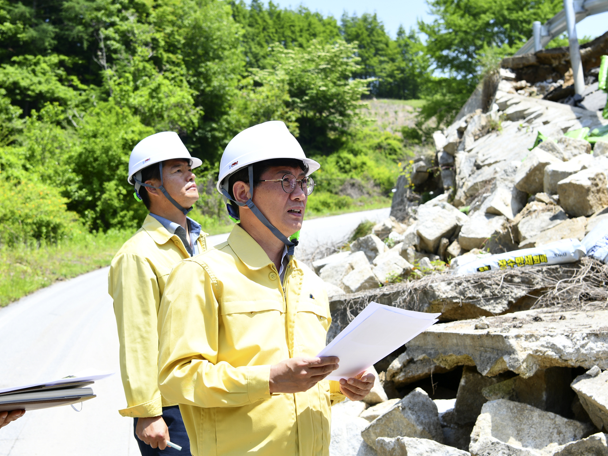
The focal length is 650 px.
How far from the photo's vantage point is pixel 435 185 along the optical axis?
12204 mm

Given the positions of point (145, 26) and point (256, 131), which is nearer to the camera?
point (256, 131)

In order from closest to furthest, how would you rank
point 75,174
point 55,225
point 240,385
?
point 240,385
point 55,225
point 75,174

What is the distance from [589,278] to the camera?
5.06 m

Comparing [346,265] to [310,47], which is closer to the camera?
[346,265]

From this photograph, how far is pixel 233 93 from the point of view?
103 ft

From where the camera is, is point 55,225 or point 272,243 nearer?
point 272,243

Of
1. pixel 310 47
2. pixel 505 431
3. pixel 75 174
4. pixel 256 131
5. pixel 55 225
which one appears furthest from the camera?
pixel 310 47

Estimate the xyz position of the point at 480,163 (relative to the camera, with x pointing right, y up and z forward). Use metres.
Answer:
(2.63, 0.96, 10.00)

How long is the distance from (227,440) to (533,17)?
2815cm

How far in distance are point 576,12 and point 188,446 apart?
11240 millimetres

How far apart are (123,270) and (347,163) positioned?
3358 centimetres

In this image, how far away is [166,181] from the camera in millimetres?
3372

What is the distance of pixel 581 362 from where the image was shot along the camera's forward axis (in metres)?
3.93

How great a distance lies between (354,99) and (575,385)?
115 feet

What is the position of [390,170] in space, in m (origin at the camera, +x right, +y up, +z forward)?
(4.76, 3.17, 36.56)

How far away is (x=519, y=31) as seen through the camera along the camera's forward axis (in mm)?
27192

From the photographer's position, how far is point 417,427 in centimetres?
407

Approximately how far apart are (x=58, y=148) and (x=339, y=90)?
18666 millimetres

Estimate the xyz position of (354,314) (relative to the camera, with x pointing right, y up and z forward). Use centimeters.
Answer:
(44, -75, 573)

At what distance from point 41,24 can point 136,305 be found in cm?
3016

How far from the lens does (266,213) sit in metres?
2.17

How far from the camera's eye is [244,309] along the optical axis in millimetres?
2008
